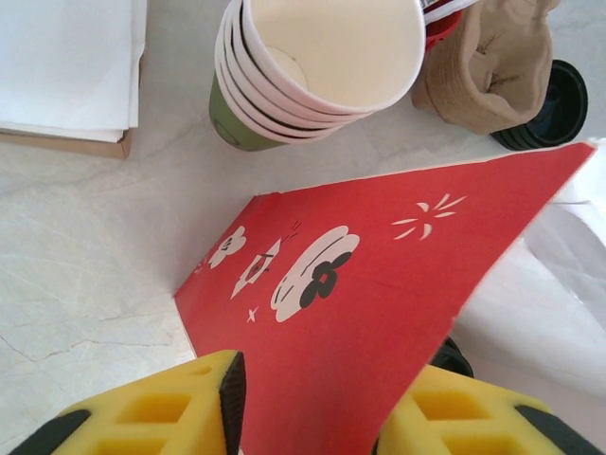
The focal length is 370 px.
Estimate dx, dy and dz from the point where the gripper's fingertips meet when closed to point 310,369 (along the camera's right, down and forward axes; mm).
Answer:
(2, 0, 1)

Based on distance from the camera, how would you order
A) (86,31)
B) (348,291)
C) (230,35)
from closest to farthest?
(348,291) < (230,35) < (86,31)

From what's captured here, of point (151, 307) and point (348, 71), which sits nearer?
point (348, 71)

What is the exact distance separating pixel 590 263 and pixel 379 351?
8.7 cm

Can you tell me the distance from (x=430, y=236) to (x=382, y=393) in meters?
0.044

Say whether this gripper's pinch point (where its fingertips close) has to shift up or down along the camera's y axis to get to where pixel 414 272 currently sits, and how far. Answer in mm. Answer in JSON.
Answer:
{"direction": "up", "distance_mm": 24}

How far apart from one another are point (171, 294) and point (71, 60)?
6.92 inches

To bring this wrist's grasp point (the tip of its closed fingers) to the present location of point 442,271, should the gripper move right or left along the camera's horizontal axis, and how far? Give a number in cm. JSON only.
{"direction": "right", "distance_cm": 3.2}

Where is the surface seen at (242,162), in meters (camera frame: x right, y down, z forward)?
(-0.047, -0.057, 0.320)

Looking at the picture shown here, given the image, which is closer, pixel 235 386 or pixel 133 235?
pixel 235 386

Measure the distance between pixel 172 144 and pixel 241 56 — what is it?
0.496ft

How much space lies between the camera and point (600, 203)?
96 millimetres

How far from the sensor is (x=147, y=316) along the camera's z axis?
0.292 m

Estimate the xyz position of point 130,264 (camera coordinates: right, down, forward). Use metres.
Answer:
(-0.130, 0.028, 0.287)

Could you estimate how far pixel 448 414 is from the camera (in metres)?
0.071

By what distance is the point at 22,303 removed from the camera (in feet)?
0.853

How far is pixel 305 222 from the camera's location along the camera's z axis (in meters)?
0.180

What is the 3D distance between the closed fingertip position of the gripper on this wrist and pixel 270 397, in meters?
0.014

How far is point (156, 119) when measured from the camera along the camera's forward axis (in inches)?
11.52

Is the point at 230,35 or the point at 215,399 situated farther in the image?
the point at 230,35

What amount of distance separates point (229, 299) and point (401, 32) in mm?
158

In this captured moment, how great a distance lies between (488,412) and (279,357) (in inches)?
2.43

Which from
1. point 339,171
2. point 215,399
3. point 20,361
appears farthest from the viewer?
point 339,171

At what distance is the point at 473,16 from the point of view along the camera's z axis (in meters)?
0.304

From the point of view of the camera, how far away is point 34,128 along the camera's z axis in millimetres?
211

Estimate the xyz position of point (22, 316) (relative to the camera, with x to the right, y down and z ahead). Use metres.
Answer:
(-0.195, 0.062, 0.260)

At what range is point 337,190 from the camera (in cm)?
18.2
